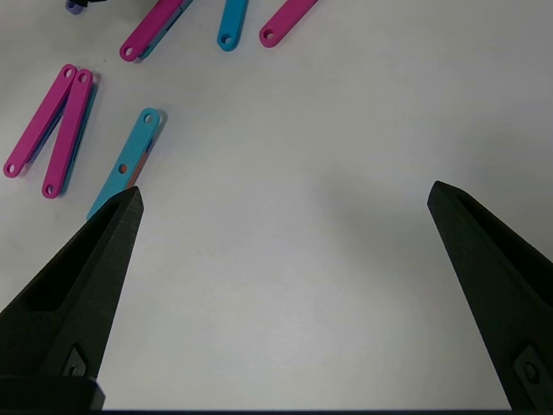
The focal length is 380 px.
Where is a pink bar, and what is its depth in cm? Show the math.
Position in the image: (50, 105)
Endpoints: (8, 176), (74, 66)
Apparent size = √((74 - 8)² + (176 - 66)²) = 128 px
Physical size ≈ 13.1 cm
Depth = focal length × physical size / apparent size = 380 × 13.1 / 128 = 38.9 cm
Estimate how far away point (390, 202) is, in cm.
27.4
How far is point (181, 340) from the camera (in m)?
0.305
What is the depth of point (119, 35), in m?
0.369
